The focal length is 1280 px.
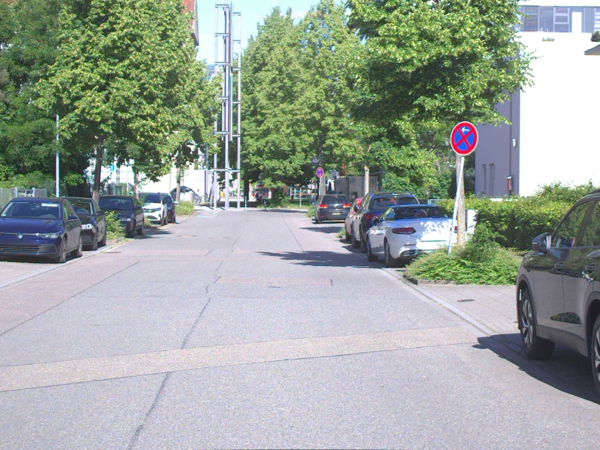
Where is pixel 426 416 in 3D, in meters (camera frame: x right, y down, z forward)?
(0.91, 1.37, 9.23)

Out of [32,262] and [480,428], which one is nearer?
[480,428]

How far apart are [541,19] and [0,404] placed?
16.8 m

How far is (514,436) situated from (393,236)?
20.5 metres

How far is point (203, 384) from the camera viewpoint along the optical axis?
1059 cm

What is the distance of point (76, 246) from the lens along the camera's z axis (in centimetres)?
2934

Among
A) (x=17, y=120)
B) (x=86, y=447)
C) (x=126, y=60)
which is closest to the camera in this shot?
(x=86, y=447)

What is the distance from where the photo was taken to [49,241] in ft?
92.7

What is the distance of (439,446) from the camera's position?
8.21 metres

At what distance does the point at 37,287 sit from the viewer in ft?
71.9

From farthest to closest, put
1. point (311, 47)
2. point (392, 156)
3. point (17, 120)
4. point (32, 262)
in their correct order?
point (311, 47)
point (17, 120)
point (392, 156)
point (32, 262)

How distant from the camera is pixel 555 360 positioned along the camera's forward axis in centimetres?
1227

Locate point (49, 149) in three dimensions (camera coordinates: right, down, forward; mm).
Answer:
(-9928, -2967, 50944)

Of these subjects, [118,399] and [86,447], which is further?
[118,399]

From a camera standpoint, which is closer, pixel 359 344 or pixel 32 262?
pixel 359 344

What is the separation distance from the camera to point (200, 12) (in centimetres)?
4030

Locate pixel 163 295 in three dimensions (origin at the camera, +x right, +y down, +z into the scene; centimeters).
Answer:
(-214, 110, 2019)

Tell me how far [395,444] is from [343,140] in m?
70.2

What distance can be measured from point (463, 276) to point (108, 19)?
2148 centimetres

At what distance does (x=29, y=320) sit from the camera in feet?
53.2

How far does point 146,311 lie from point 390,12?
8872 millimetres

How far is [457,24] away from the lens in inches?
922

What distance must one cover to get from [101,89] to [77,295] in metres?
19.7
